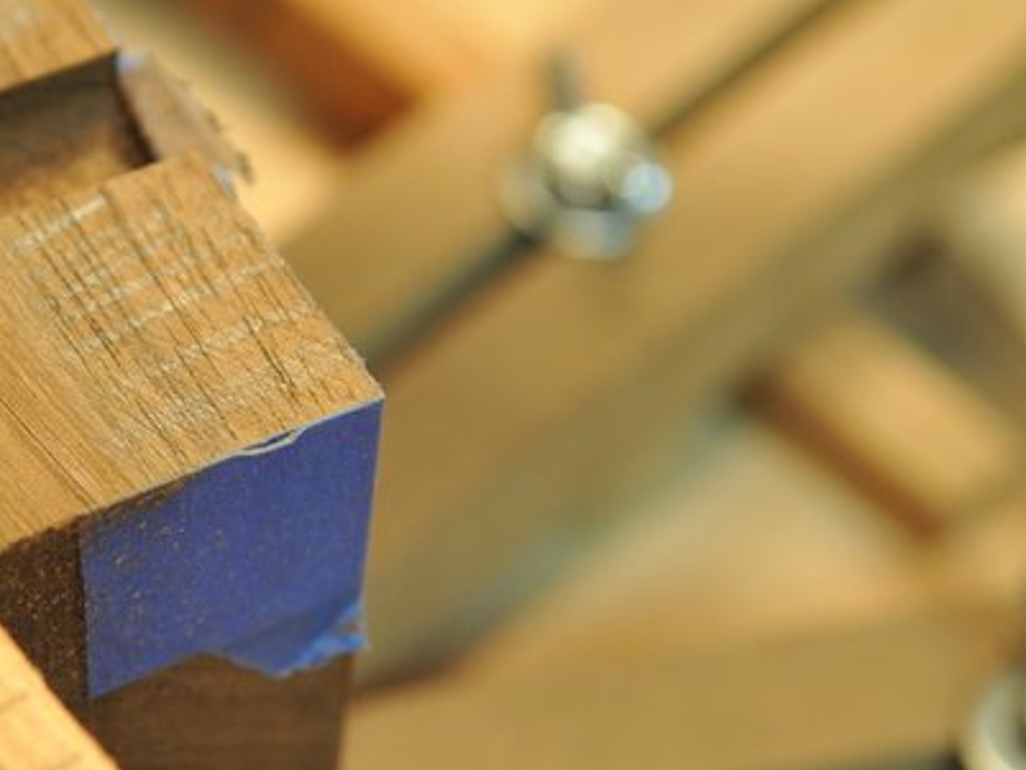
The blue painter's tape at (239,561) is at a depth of 39.9 cm.
